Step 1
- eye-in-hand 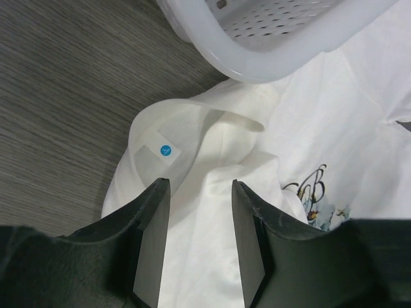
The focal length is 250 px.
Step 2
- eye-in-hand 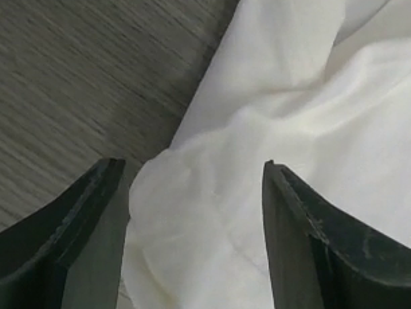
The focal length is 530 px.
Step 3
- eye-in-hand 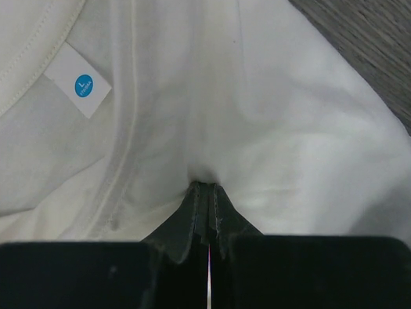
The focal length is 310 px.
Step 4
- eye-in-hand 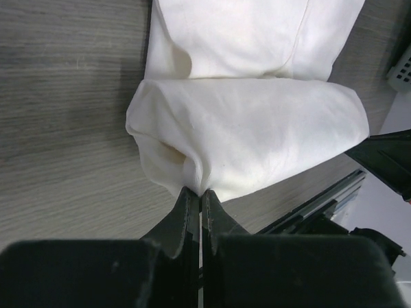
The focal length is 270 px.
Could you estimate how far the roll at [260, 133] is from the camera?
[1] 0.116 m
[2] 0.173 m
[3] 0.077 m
[2]
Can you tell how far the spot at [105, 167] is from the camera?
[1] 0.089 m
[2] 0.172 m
[2]
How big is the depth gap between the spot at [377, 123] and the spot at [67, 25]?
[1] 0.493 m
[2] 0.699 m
[1]
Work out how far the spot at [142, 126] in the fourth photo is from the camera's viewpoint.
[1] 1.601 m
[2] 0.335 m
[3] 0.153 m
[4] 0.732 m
[3]
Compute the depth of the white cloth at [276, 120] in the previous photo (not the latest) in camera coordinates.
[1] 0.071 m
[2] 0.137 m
[2]
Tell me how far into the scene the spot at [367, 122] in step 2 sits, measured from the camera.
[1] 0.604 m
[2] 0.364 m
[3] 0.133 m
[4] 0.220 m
[4]
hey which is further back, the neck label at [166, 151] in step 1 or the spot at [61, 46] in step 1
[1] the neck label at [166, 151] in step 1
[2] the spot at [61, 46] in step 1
[1]
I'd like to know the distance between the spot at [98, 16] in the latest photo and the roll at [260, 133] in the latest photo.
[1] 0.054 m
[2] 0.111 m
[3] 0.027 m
[2]
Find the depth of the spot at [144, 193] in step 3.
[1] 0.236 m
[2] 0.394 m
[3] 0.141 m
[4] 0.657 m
[3]
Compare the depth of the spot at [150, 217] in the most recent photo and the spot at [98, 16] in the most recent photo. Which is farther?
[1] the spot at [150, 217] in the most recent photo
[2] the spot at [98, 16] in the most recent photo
[1]
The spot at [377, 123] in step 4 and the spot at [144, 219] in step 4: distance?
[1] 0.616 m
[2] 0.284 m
[1]
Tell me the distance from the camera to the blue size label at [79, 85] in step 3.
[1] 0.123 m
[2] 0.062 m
[1]
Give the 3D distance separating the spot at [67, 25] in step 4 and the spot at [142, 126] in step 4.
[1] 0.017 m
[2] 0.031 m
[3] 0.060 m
[3]
